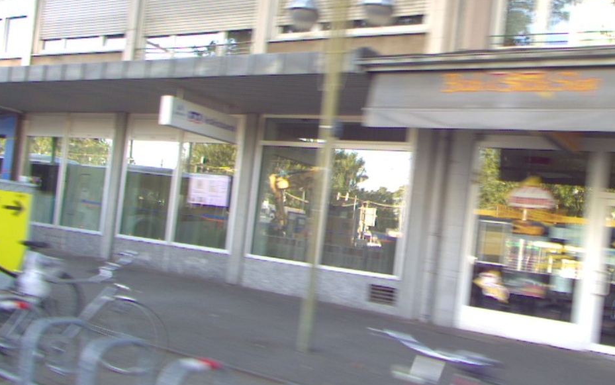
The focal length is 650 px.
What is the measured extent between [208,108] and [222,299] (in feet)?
12.0

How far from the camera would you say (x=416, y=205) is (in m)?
10.3

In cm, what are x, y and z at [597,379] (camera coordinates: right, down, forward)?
(329, 204, 694)

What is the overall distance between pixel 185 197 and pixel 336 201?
3769 millimetres

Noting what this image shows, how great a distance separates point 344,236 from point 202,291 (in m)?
2.60

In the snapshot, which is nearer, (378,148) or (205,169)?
(378,148)

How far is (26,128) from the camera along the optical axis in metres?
17.0

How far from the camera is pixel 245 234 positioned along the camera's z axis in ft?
40.7

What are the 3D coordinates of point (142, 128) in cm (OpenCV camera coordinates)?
(-337, -126, 1444)

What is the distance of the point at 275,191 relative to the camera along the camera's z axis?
12.8m

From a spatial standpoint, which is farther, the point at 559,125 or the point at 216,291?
the point at 216,291

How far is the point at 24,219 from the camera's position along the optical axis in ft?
27.2

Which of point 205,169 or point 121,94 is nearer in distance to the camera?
point 121,94

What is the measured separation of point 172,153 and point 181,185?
3.39ft

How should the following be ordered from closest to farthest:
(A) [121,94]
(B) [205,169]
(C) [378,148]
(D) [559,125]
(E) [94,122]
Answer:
(D) [559,125]
(C) [378,148]
(A) [121,94]
(B) [205,169]
(E) [94,122]

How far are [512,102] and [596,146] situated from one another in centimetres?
230

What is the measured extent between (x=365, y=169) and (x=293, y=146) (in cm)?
136

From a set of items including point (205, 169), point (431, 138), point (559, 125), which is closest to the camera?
point (559, 125)

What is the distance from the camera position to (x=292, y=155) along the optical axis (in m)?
12.8

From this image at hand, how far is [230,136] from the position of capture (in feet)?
39.7

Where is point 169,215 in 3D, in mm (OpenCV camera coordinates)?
(-2753, 462, 13825)

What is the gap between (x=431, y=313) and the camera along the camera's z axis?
32.7ft

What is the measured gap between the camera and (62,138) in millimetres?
16226
